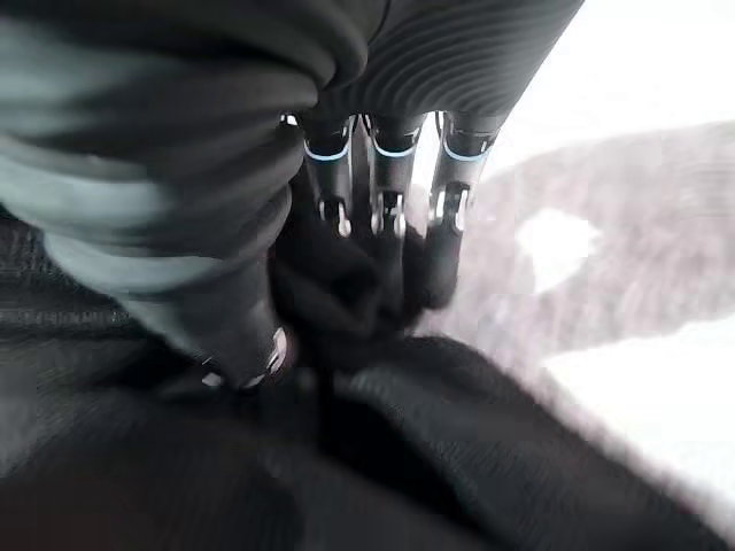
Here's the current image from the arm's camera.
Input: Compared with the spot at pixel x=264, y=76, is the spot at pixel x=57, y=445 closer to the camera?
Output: No
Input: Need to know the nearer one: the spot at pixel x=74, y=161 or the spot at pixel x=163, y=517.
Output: The spot at pixel x=74, y=161
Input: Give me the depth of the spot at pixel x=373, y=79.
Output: Around 8.2 centimeters
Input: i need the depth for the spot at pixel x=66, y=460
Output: Around 8.8 centimeters
